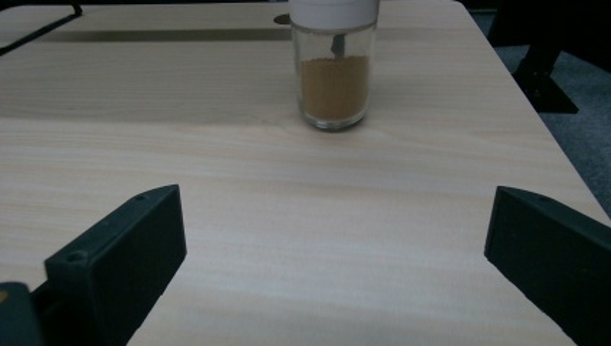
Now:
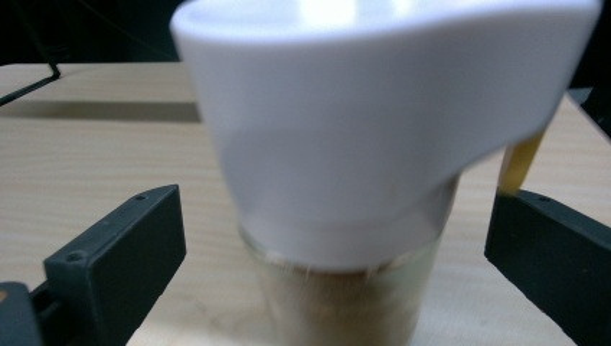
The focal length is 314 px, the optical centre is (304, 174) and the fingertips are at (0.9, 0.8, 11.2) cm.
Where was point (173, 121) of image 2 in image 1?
[200, 40]
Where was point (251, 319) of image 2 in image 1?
[287, 117]
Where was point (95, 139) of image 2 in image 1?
[146, 52]
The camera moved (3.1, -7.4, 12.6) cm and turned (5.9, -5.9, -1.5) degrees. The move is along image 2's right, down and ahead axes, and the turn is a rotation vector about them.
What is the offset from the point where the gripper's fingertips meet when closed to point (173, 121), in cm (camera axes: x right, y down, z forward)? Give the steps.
Same point in image 1: (200, 40)
Lens distortion: small
Without the rotation = (200, 40) rotated by (-5.9, 5.9, 1.5) degrees = (241, 78)
Parallax in x = 241 - 173 = 68 px
Pixels from centre = 241 - 304 = -63 px
Depth = (focal length × move right - pixels from centre × move ahead) / parallax = (314 × 3.1 - (-63) × 12.6) / 68 = (973.4 - (-793.8)) / 68 = 1767.2 / 68 = 26.0 cm
Right of the camera = (x - centre x) × depth / focal length = (173 - 304) × 26.0 / 314 = -10.8 cm
Down from the camera = (y - centre y) × depth / focal length = (121 - 174) × 26.0 / 314 = -4.4 cm
From the fingertips = (right, down, depth) - fingertips = (-10.8, -4.4, 26.0) - (0.9, 0.8, 11.2) = (-11.7, -5.2, 14.8) cm
Between the fingers? no
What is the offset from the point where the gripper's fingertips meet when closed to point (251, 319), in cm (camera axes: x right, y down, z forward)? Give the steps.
Same point in image 1: (287, 117)
Lens distortion: small
Without the rotation = (287, 117) rotated by (-5.9, 5.9, 1.5) degrees = (320, 150)
Parallax in y = 150 - 319 = -169 px
Pixels from centre = 150 - 174 = -24 px
Depth = (focal length × move down - pixels from centre × move ahead) / parallax = (314 × (-7.4) - (-24) × 12.6) / (-169) = (-2323.6 - (-302.4)) / (-169) = -2021.2 / (-169) = 12.0 cm
Right of the camera = (x - centre x) × depth / focal length = (251 - 304) × 12.0 / 314 = -2.0 cm
Down from the camera = (y - centre y) × depth / focal length = (319 - 174) × 12.0 / 314 = 5.5 cm
From the fingertips = (right, down, depth) - fingertips = (-2.0, 5.5, 12.0) - (0.9, 0.8, 11.2) = (-2.9, 4.7, 0.8) cm
Between the fingers? no
